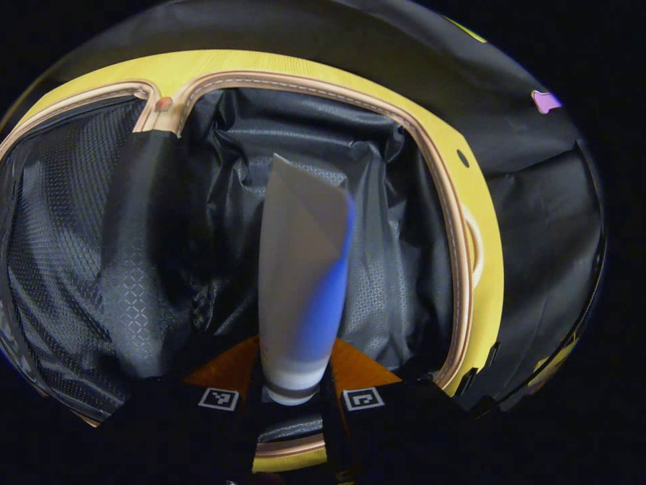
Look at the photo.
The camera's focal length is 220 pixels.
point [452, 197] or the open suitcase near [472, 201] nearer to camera point [452, 197]
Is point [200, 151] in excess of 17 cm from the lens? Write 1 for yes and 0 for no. 0
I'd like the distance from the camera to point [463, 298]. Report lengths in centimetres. 14.6 cm
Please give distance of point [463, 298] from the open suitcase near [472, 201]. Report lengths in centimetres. 33.6 cm
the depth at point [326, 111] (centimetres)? 15.3 cm
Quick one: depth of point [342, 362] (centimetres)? 9.2 cm
